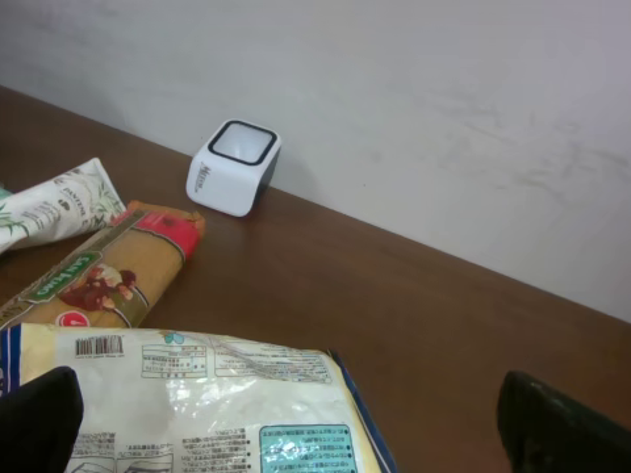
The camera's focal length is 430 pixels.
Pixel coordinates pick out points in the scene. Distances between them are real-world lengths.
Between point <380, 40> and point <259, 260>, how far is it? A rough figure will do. roughly 32 centimeters
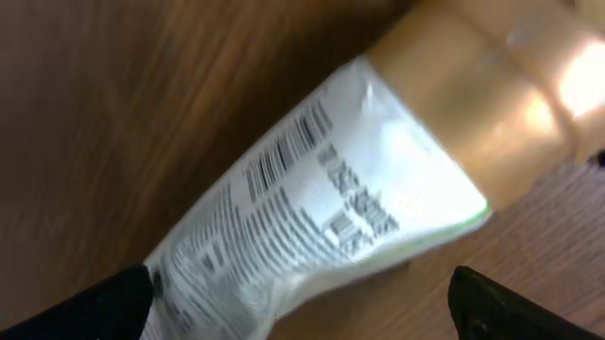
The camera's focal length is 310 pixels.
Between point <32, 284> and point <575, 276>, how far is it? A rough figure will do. roughly 24 centimeters
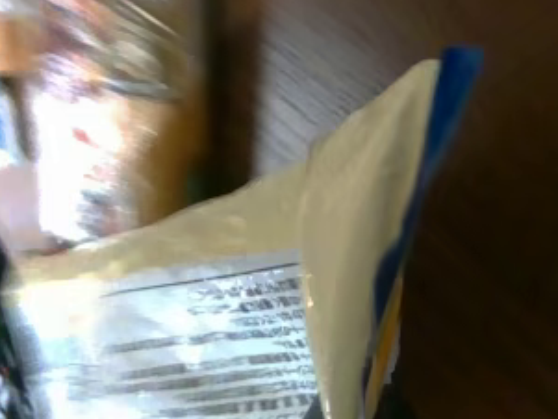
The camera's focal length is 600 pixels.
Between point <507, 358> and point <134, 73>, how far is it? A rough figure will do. roughly 12 centimeters
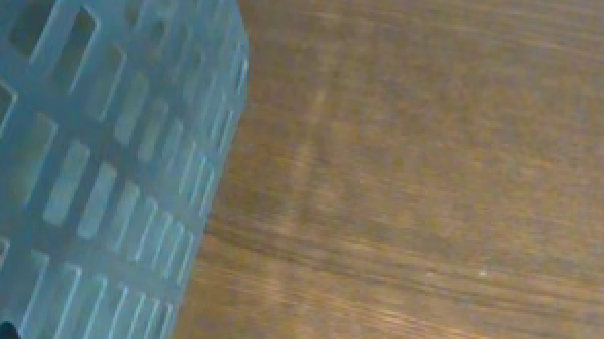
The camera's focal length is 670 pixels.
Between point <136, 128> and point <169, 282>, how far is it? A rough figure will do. roughly 12 centimeters
